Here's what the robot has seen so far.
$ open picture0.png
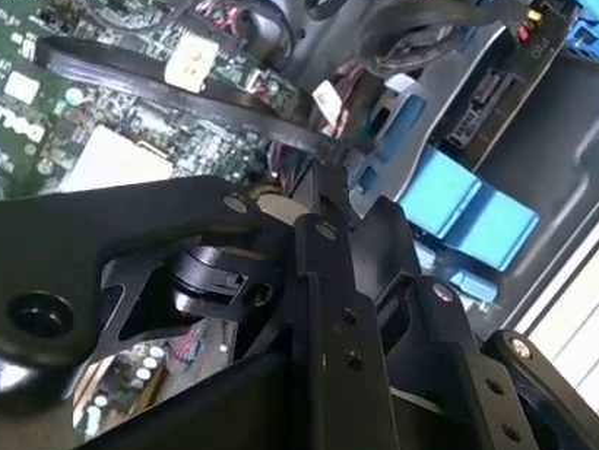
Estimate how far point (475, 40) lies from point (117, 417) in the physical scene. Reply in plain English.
I'd say 12.2 inches.

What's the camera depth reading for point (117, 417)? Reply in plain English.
It's about 14.6 inches away.

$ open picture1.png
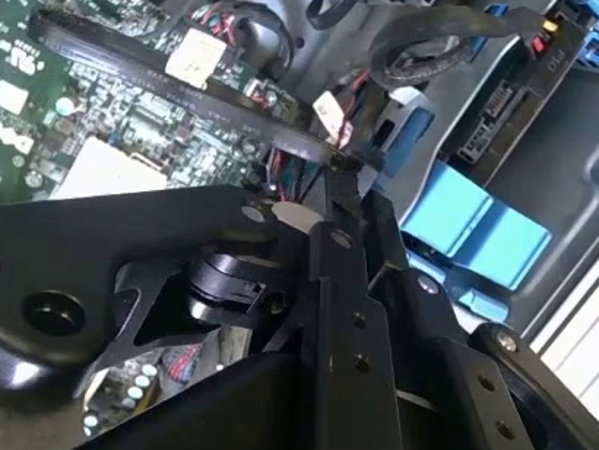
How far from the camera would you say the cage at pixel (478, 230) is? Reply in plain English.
I'd say 8.2 inches.

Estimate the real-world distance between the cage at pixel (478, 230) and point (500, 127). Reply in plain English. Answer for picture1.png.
About 1.5 inches, straight-line.

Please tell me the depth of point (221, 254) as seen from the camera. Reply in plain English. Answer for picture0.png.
I'd estimate 4.0 inches.

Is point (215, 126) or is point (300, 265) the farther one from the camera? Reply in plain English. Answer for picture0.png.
It's point (215, 126).

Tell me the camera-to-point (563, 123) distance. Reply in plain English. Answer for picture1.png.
10.0 inches or so.

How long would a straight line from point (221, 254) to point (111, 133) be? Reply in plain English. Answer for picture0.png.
My estimate is 8.9 inches.

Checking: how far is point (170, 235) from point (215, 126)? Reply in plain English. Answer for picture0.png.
About 9.2 inches apart.

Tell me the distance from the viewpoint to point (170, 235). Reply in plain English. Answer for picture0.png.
Around 3.7 inches.

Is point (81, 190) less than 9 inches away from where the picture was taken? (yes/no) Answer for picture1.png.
No.

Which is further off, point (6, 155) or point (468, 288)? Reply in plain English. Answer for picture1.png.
Point (6, 155) is the more distant one.

